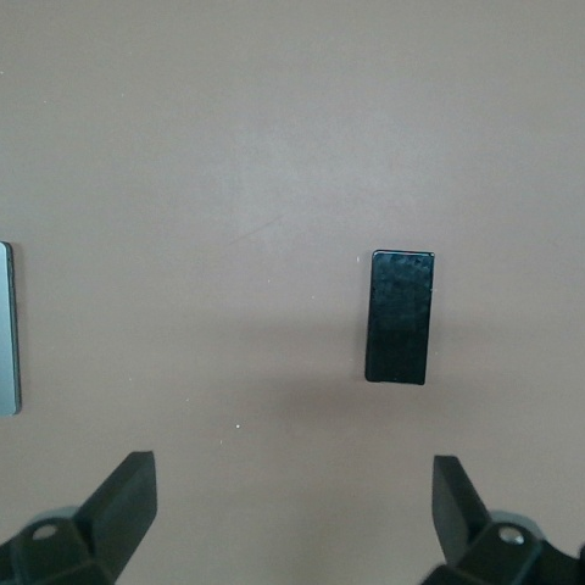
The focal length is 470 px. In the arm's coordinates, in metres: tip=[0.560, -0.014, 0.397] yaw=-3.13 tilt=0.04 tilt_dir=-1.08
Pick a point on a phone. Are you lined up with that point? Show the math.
Phone: pixel (401, 279)
Going straight down, the gripper lands at: (323, 317)
Error right in the image ≈ 0.092 m
Error up in the image ≈ 0.045 m
Image right, in the arm's axes = (cos(yaw), sin(yaw)) = (cos(-3.13), sin(-3.13)) = (-1.000, -0.012)
Image up, in the arm's axes = (-sin(yaw), cos(yaw)) = (0.012, -1.000)
Move = error right · image right + error up · image up = 0.092 · (-1.000, -0.012) + 0.045 · (0.012, -1.000) = (-0.091, -0.046) m
Goal = tip + move = (0.560, -0.014) + (-0.091, -0.046) = (0.469, -0.060) m
Length of the move = √((-0.091)² + (-0.046)²) = 0.102 m
Lined up (within 0.02 m)? 0.102 ≥ 0.02, so no
